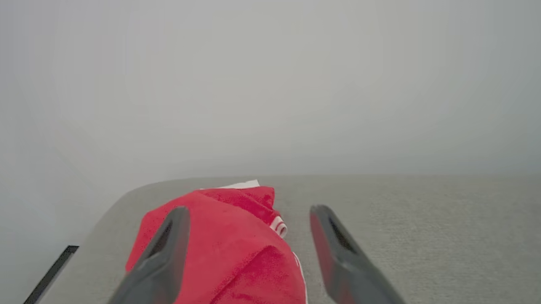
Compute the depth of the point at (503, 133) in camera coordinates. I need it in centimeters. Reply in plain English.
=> The z-distance from the camera to the point at (503, 133) is 57.2 cm.
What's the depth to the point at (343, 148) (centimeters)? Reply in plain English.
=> The estimated depth of the point at (343, 148) from the camera is 59.0 cm.
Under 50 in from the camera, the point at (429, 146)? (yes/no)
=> yes
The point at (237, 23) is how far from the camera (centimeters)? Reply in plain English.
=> From the viewpoint of this photo, the point at (237, 23) is 47.7 cm away.
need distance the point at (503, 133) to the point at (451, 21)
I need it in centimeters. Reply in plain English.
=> The real-world distance between the point at (503, 133) and the point at (451, 21) is approximately 24.5 cm.
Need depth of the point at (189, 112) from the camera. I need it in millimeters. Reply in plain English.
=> The distance from the camera to the point at (189, 112) is 558 mm.
